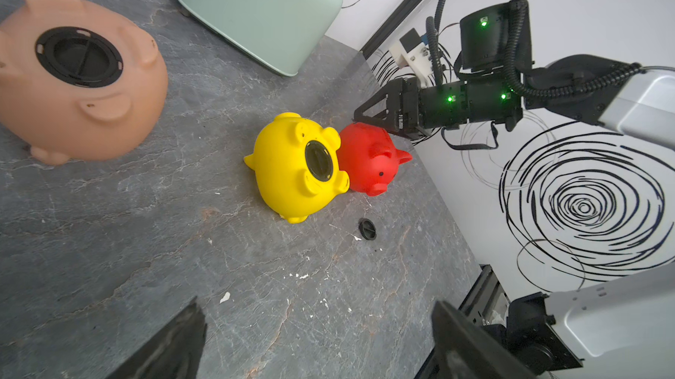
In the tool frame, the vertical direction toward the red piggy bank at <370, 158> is down.
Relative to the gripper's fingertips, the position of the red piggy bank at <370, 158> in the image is higher.
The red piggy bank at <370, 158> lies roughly 30.0 centimetres from the fingertips.
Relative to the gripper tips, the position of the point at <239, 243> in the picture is higher.
